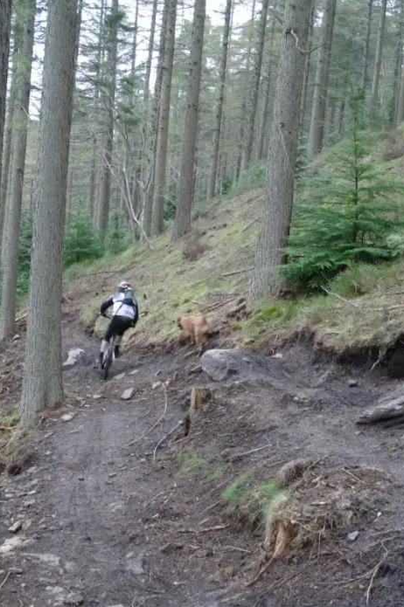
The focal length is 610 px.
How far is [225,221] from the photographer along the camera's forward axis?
64.1ft

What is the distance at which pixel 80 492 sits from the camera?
6.93 meters

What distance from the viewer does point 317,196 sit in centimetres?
1041

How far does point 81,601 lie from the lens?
464 centimetres

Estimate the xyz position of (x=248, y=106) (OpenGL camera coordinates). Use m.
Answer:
(2.66, 11.21, -35.73)

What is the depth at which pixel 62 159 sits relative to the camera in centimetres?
962

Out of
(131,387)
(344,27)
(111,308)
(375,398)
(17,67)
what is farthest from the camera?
(344,27)

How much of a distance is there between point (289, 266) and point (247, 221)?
26.7ft

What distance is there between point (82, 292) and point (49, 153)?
11.5m

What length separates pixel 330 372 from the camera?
26.3 feet

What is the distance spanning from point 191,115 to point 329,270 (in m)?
10.6

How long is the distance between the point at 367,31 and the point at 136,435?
112ft

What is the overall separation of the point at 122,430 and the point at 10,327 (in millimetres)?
10157

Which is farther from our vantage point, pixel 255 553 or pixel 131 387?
pixel 131 387

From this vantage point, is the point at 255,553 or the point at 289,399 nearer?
the point at 255,553

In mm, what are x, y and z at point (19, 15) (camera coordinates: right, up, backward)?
(-2792, 4408, -9539)

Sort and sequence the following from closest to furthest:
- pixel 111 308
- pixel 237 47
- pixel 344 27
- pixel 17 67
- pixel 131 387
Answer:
1. pixel 131 387
2. pixel 17 67
3. pixel 111 308
4. pixel 344 27
5. pixel 237 47

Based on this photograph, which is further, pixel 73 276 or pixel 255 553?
pixel 73 276

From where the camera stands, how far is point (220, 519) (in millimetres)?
5574

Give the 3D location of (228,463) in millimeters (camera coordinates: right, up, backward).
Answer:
(283, -1699, -6452)

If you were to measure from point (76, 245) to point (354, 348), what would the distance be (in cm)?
1875

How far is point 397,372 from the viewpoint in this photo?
24.8 feet

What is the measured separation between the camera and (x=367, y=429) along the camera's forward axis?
6.38 metres
